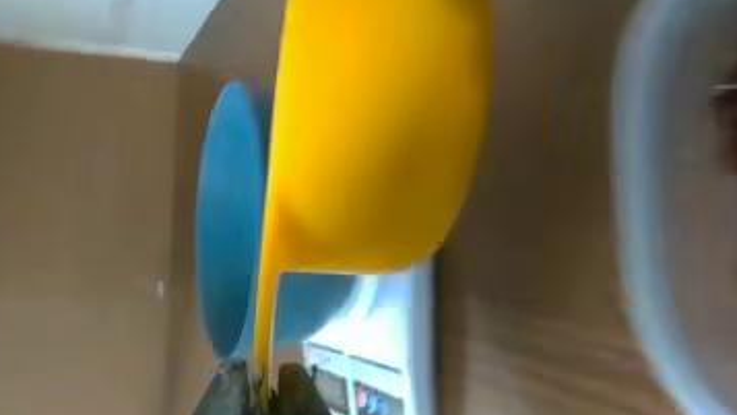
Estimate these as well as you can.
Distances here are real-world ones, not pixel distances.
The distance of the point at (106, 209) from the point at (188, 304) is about 28 cm.
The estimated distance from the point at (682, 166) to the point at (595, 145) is 12 cm.
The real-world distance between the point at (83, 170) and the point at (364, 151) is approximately 114 cm.
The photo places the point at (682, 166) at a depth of 17 cm.
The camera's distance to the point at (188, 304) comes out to 98 cm.
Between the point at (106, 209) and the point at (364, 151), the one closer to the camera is the point at (364, 151).
